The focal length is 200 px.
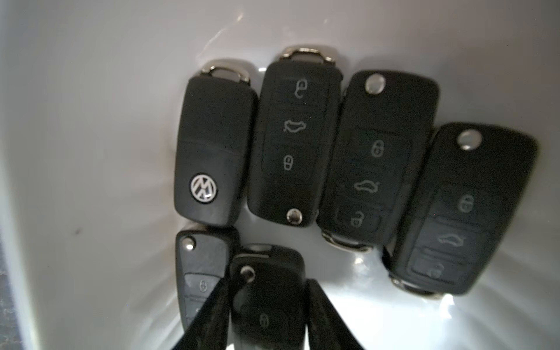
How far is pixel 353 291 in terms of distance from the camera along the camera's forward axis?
0.329ft

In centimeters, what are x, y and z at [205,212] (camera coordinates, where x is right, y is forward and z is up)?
(-2.9, 9.1, -1.6)

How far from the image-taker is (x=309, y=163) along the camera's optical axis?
0.078m

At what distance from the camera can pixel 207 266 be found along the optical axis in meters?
0.094

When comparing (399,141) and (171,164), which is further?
(171,164)

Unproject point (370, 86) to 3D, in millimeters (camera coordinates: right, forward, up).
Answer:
(36, 70, 30)

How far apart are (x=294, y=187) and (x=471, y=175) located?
0.203 ft

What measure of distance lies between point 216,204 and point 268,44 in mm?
71

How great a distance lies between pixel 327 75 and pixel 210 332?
9.3cm

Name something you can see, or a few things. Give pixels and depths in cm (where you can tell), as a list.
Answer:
- black car key (266, 302): 8.4 cm
- box floor (91, 121)

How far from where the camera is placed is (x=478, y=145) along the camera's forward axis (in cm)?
6.7

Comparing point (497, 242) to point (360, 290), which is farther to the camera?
point (360, 290)

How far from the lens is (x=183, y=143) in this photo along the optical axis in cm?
8.7

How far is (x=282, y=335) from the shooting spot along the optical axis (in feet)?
0.279

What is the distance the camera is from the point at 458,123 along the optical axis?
0.229ft

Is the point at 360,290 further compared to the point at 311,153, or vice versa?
the point at 360,290

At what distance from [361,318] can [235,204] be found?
0.285 ft

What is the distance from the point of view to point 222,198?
3.48 inches
